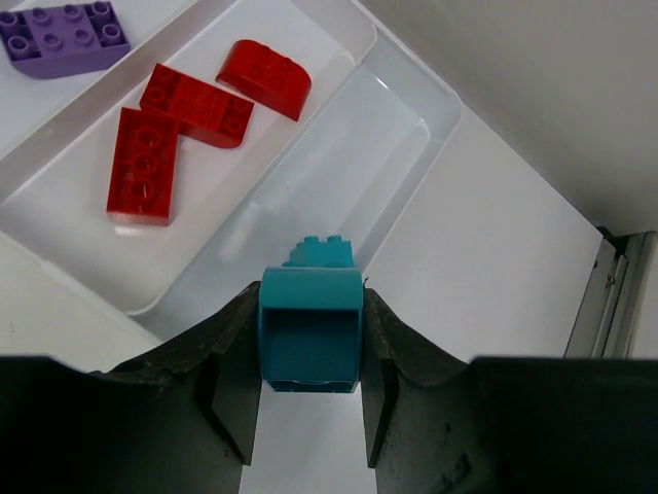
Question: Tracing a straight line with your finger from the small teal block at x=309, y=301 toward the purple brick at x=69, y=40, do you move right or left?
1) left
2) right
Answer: 1)

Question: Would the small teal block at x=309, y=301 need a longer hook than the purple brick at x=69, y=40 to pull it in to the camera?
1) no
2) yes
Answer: 1)

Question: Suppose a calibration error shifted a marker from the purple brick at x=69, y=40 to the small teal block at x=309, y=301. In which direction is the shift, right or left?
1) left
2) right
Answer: 2)

